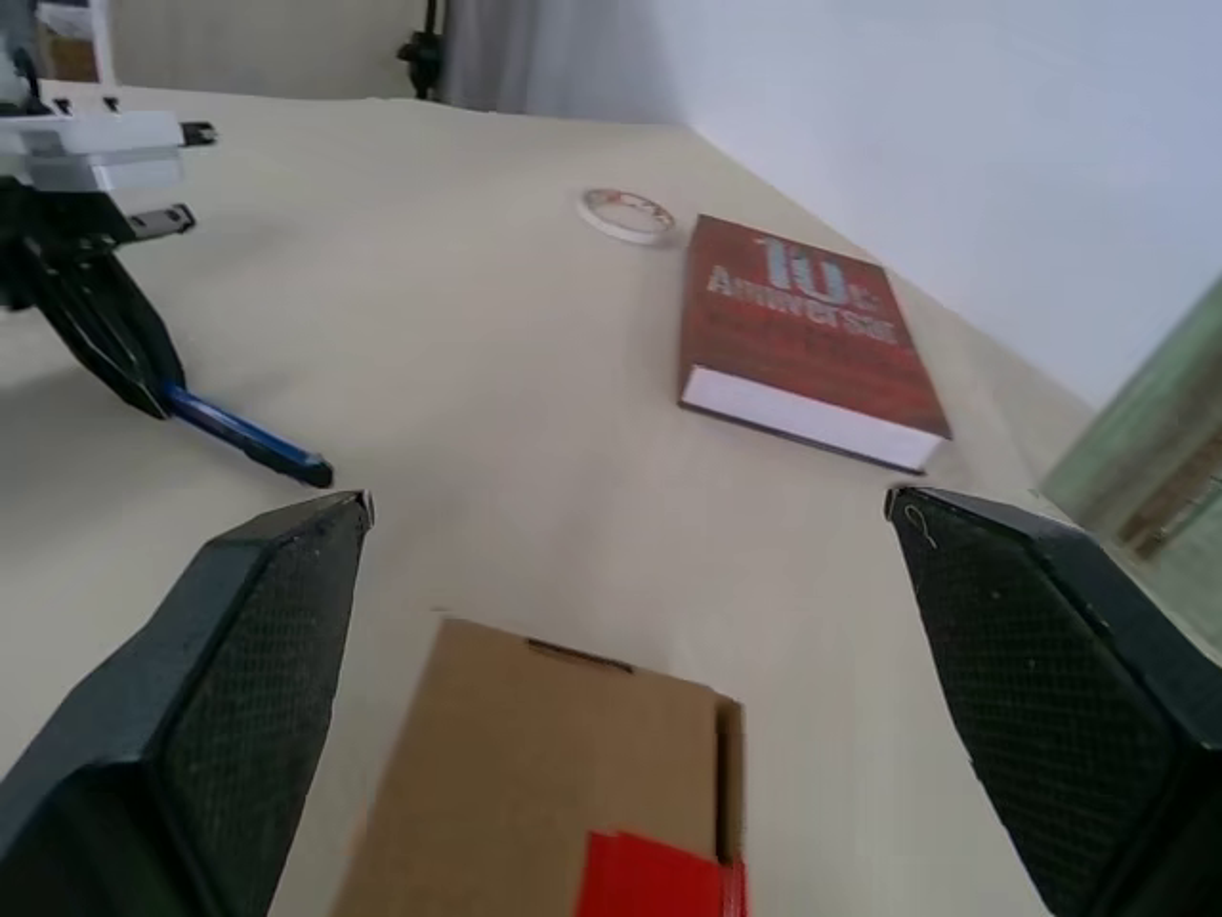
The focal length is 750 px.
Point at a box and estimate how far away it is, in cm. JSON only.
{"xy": [531, 746], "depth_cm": 21.3}
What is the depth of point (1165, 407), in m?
0.448
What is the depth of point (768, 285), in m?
0.568
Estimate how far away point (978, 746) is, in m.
0.081
